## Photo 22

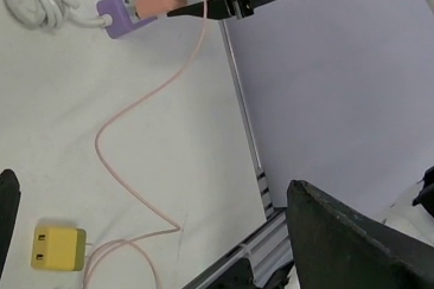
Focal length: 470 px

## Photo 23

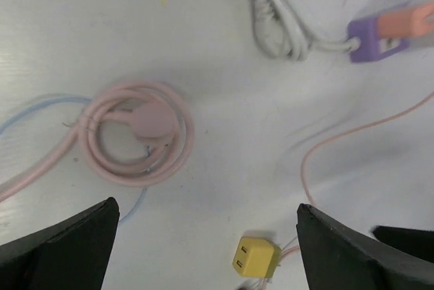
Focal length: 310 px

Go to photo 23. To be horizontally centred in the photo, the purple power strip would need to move left.
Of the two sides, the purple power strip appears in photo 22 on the left.
